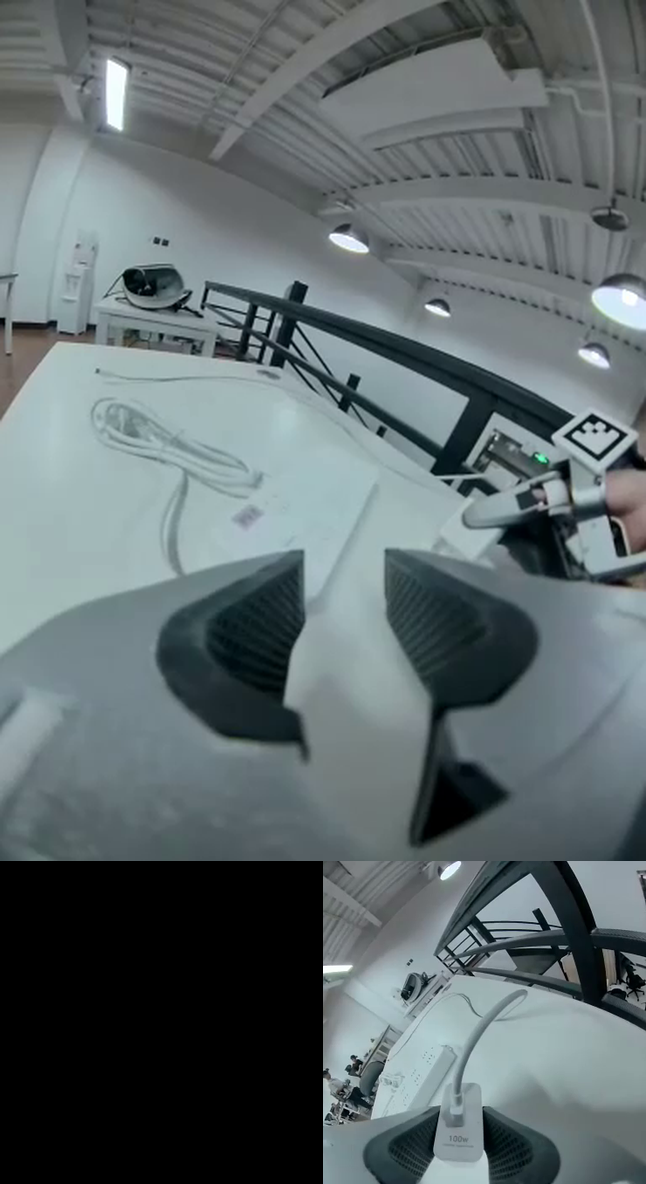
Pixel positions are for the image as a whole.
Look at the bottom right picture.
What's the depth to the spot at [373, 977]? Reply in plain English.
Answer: The camera is separated from the spot at [373, 977] by 2811 millimeters.
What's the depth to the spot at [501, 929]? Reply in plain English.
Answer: The camera is separated from the spot at [501, 929] by 2637 millimeters.
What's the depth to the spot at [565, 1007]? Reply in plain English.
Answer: The camera is separated from the spot at [565, 1007] by 144 millimeters.
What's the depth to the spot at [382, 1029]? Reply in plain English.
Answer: The camera is separated from the spot at [382, 1029] by 3361 millimeters.
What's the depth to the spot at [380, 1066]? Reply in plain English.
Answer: The camera is separated from the spot at [380, 1066] by 1097 millimeters.
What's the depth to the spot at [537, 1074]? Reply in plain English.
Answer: The camera is separated from the spot at [537, 1074] by 117 millimeters.
